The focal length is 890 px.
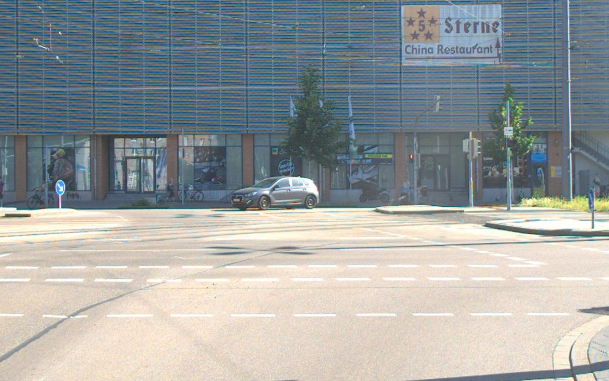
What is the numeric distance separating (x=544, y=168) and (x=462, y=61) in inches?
363

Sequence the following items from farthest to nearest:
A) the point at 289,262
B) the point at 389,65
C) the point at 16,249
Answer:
the point at 389,65, the point at 16,249, the point at 289,262

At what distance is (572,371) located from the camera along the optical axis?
745 centimetres

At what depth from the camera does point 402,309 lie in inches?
417

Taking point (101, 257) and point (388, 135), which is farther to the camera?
point (388, 135)

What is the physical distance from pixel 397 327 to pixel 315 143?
4577 centimetres

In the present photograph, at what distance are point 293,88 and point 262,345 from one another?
54728 millimetres

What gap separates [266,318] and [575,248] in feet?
34.6

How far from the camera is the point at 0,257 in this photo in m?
16.0

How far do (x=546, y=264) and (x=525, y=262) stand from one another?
448 mm

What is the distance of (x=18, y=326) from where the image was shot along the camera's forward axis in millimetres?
9090

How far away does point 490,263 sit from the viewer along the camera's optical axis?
1549 centimetres

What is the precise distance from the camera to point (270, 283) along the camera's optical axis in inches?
500

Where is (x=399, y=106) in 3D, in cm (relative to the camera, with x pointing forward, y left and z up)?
(6228, -661, 556)

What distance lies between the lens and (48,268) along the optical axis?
14388 mm

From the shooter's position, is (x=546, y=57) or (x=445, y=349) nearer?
(x=445, y=349)

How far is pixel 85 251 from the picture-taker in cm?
1739

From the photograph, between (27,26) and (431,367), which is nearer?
(431,367)

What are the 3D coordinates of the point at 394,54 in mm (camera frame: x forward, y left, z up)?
(62338, -6263, 9054)

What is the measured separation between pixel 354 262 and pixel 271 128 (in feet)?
155

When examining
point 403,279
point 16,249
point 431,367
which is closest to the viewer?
point 431,367

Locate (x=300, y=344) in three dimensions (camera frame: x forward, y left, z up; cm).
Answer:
(825, 3, -135)

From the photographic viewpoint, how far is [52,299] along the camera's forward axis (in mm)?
10982
